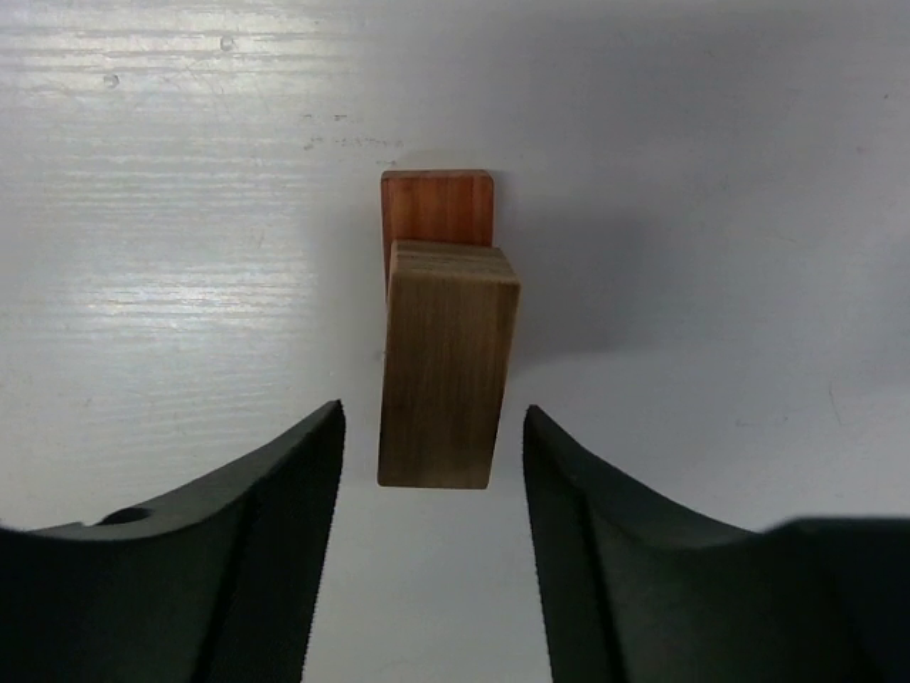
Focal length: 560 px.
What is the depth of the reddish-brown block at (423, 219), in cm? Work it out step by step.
Actual size: about 2.9 cm
Opposite edges: (383, 219), (494, 219)
Apparent size = 494 - 383 = 111 px
Distance from the camera = focal length * actual size / apparent size = 560 * 2.9 / 111 = 14.6 cm
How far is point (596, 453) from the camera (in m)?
0.202
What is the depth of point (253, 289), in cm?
16.6
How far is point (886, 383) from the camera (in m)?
0.198
